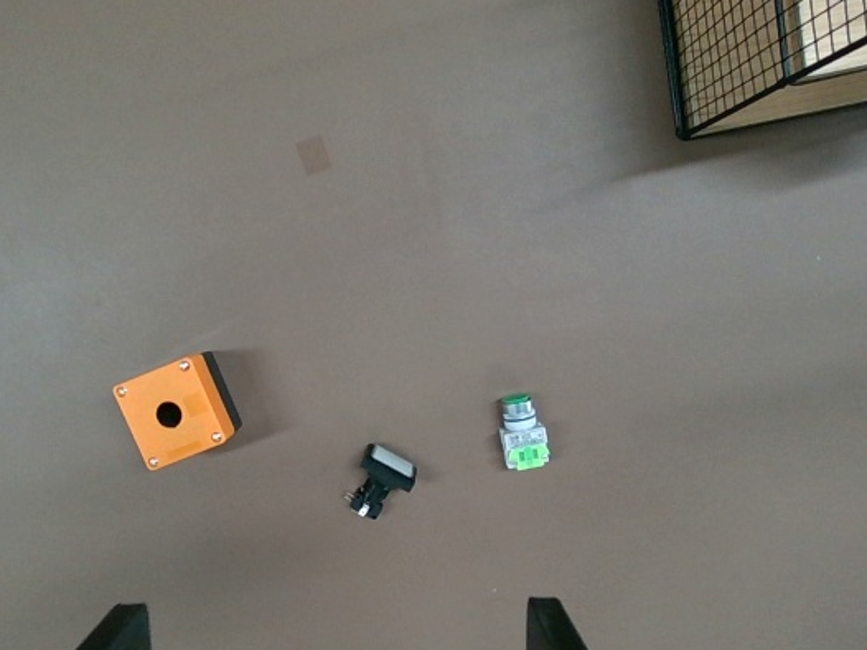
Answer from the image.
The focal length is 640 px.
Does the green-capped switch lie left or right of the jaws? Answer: Right
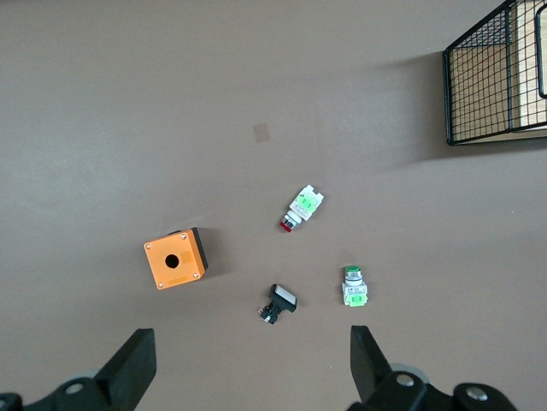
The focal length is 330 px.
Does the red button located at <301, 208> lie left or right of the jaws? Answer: Right
